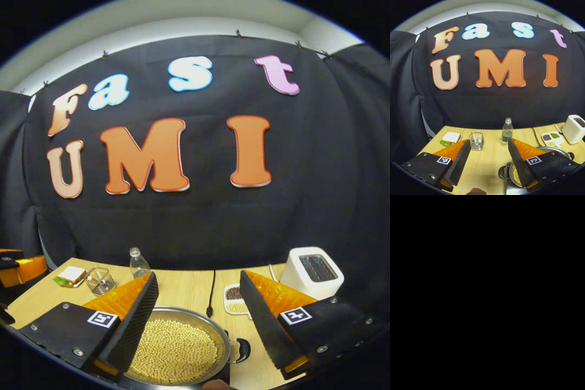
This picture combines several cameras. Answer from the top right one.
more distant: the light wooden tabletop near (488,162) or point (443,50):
point (443,50)
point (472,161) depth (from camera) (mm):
348
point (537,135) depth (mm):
497
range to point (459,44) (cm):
52.6
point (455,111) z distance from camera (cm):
74.6
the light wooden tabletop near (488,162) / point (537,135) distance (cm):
39.9
